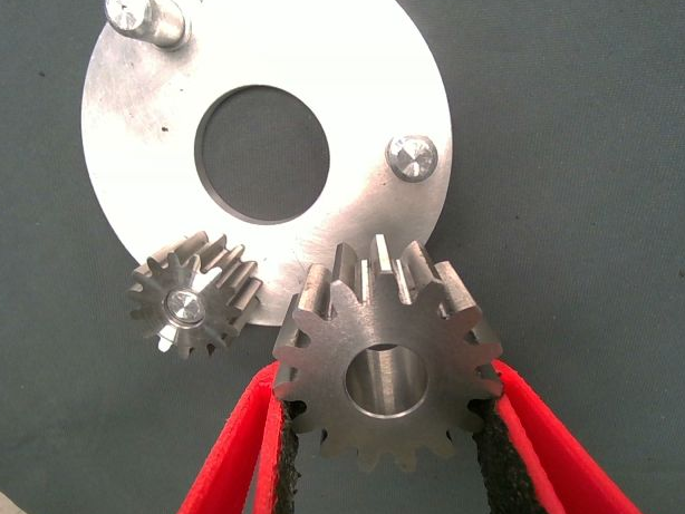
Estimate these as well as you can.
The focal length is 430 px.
Point to a mounted gear.
<189, 306>
Tell me the distance from the viewpoint to the disc at <363, 91>.
~144 mm
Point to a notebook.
No notebook in view, so I can't say.
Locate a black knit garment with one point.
I can't tell, because I don't see any black knit garment.
What's the distance between the spot at <41, 105> and the spot at <154, 66>?
~51 mm
